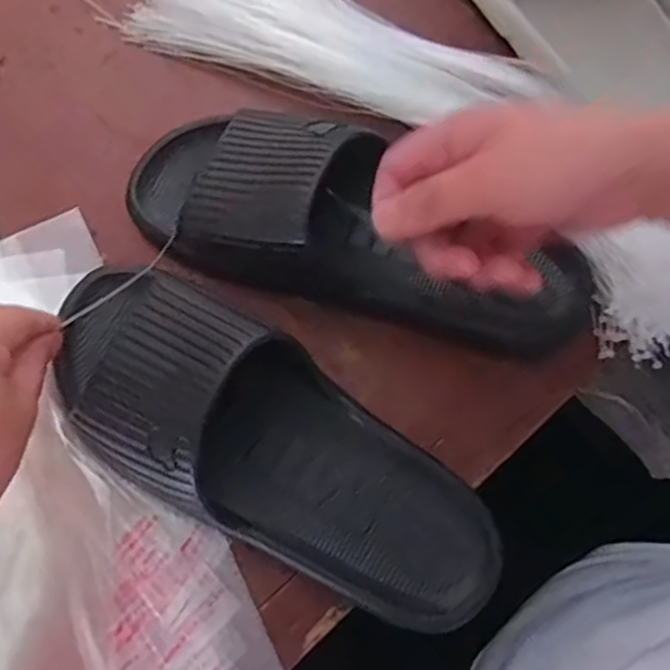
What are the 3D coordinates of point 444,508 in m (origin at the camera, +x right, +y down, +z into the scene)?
(0.058, 0.092, 0.357)

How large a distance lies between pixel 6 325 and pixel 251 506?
151 millimetres

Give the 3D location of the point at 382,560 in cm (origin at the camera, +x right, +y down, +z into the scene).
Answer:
(2.5, 11.7, 34.7)

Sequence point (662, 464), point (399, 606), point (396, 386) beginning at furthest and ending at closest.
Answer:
point (662, 464), point (396, 386), point (399, 606)

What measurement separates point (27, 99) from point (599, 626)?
500 millimetres

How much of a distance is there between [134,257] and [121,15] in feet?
0.62

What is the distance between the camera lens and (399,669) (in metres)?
0.49

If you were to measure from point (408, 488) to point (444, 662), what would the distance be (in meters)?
0.23

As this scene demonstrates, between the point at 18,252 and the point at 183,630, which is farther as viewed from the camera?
the point at 18,252

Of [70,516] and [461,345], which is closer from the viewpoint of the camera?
[70,516]

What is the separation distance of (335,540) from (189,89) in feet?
1.02

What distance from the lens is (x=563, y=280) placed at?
0.40m

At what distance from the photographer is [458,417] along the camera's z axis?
39.9 cm

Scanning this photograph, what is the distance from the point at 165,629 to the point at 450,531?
15.7 cm

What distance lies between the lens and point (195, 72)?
46.0 centimetres

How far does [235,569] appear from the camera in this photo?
0.36 m

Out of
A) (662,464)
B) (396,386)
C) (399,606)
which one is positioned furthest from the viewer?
(662,464)

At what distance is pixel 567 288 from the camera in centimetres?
40.3

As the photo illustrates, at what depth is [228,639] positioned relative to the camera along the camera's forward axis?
1.149ft

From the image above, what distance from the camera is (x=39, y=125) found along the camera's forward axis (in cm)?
44.8

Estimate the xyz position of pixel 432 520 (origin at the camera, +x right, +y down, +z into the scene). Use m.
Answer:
(0.052, 0.098, 0.354)

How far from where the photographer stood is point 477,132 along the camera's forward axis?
0.30 meters
